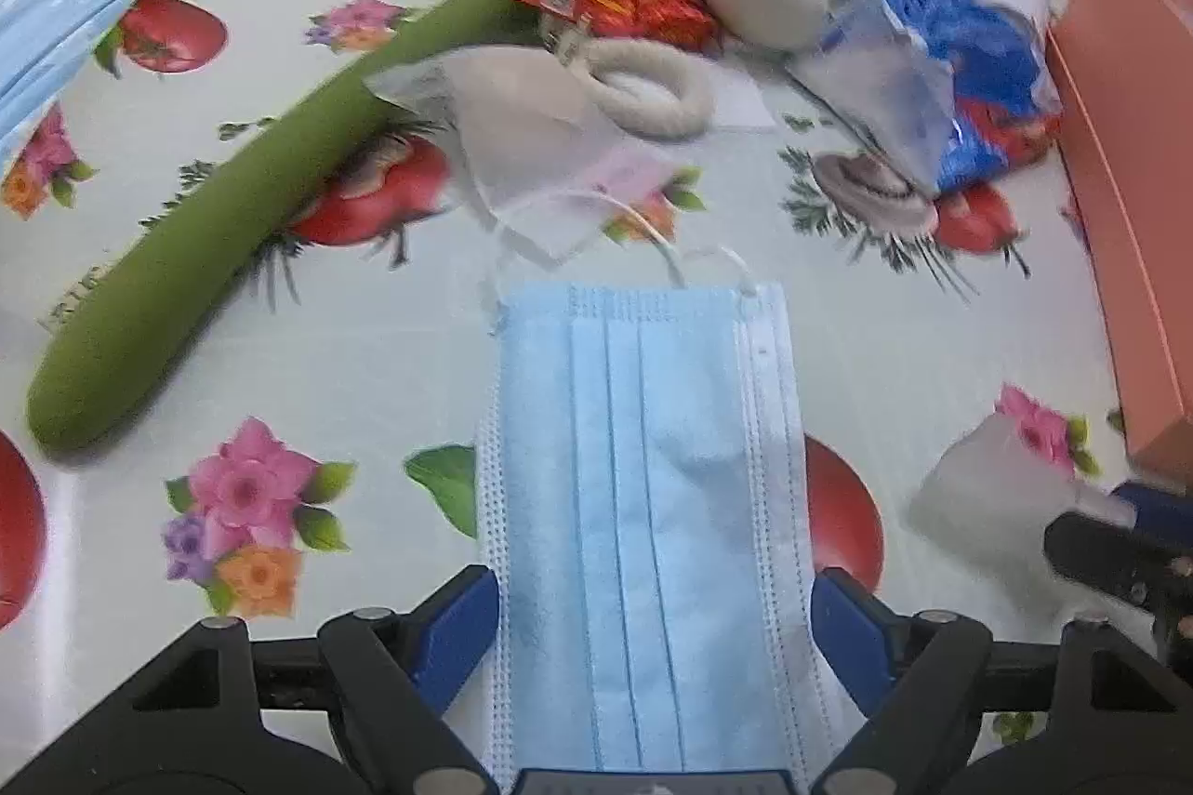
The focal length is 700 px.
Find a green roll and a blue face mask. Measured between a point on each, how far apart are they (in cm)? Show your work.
Green roll: at (108, 361), depth ≈ 15.6 cm
Blue face mask: at (640, 444), depth ≈ 18.8 cm
Gap across the image ≈ 15.7 cm
Depth gap = 18.8 − 15.6 = 3.2 cm
Total distance = √(gap across the image² + depth gap²) = √(15.7² + 3.2²) = 16.0 cm
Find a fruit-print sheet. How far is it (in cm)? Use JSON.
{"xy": [294, 478], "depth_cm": 17.4}
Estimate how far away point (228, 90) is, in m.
0.25
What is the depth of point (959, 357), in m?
0.24
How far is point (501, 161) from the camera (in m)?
0.23
